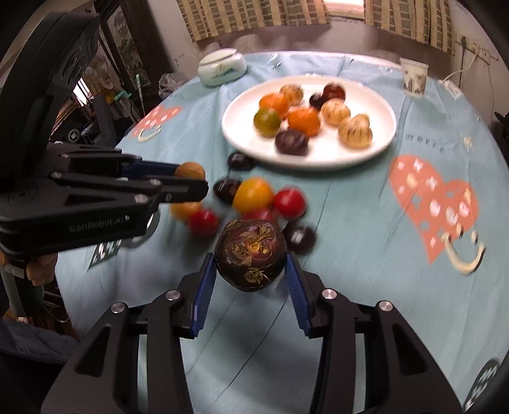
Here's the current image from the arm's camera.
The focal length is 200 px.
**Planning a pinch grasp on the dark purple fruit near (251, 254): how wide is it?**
42 millimeters

